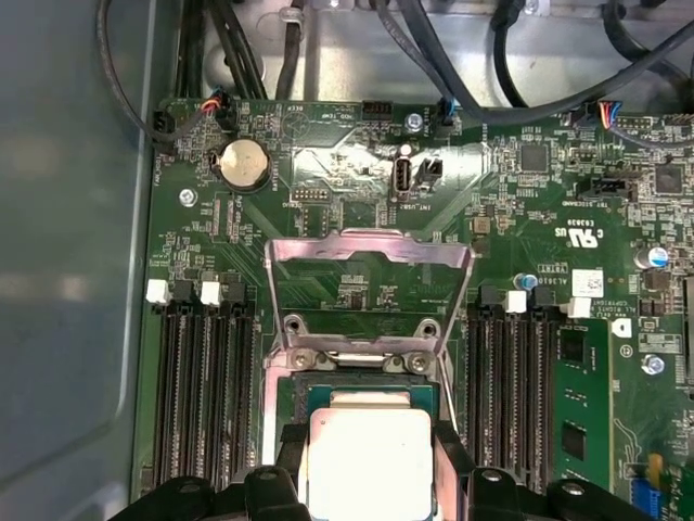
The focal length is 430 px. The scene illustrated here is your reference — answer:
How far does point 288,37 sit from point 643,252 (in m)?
0.185

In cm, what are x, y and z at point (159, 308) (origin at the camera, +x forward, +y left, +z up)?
(16.5, 7.1, -1.7)

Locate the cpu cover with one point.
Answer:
[369,250]

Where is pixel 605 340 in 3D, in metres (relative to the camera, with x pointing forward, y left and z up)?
(0.145, -0.089, -0.026)

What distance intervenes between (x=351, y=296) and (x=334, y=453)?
6.0cm

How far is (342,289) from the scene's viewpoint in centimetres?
17.8

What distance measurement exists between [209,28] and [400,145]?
110 millimetres

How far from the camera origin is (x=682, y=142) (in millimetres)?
173

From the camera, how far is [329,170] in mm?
182

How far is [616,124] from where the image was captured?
184 mm

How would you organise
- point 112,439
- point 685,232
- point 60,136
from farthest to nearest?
point 685,232, point 112,439, point 60,136

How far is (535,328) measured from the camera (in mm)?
171

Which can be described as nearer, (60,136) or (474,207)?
(60,136)

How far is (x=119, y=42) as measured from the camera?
0.157m

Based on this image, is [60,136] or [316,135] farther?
[316,135]

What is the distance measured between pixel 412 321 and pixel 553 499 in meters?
0.085

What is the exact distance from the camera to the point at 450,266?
0.590 ft

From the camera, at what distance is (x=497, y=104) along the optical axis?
0.198m
